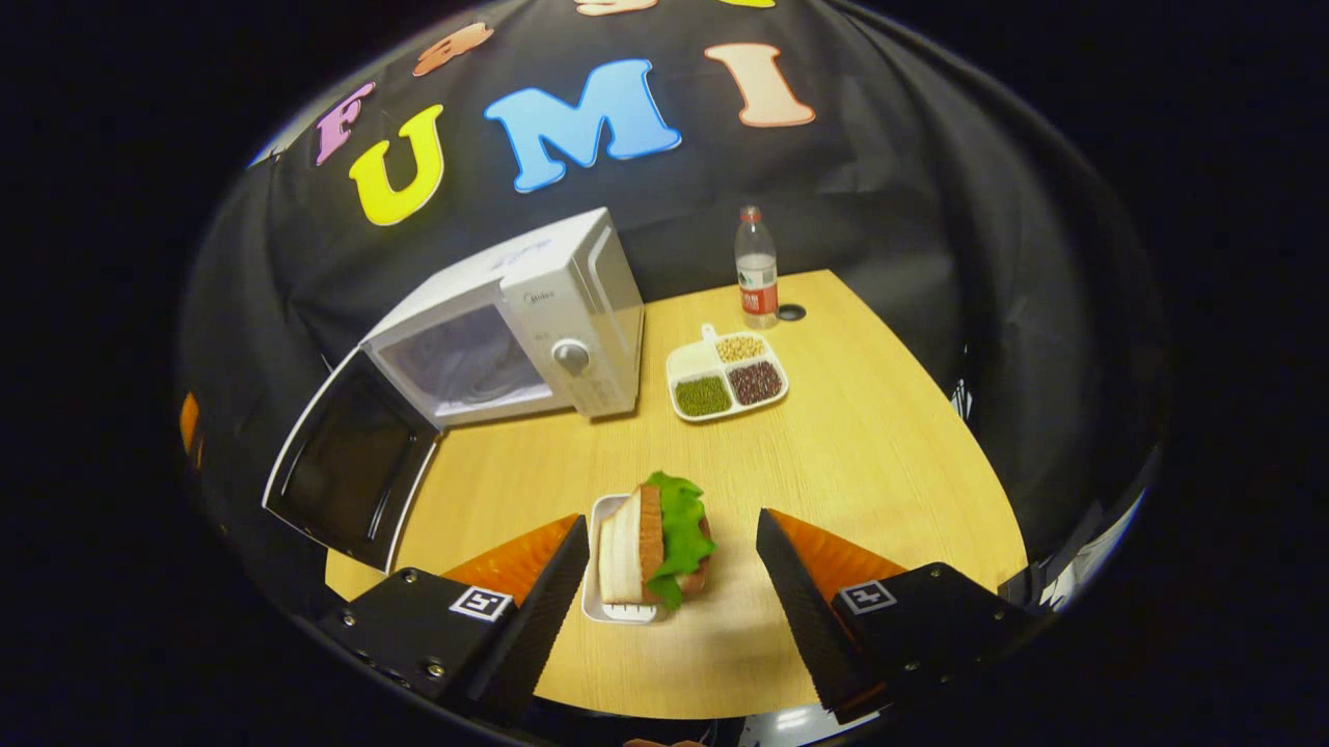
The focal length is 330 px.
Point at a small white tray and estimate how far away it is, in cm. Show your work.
Pixel: (694, 361)
Endpoints: (668, 384), (773, 353)
Size in the image = √((773 - 668)² + (384 - 353)²) = 109 px
Real size ≈ 15.5 cm
Distance = focal length · real size / size in the image = 330 · 15.5 / 109 = 46.9 cm
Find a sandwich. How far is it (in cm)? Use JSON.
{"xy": [657, 546], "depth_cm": 20.8}
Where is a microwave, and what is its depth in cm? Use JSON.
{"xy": [510, 340], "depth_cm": 41.0}
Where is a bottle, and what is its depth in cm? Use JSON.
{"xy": [754, 247], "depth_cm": 41.7}
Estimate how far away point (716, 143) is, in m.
0.463
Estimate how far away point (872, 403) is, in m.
0.353
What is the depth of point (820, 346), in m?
0.450
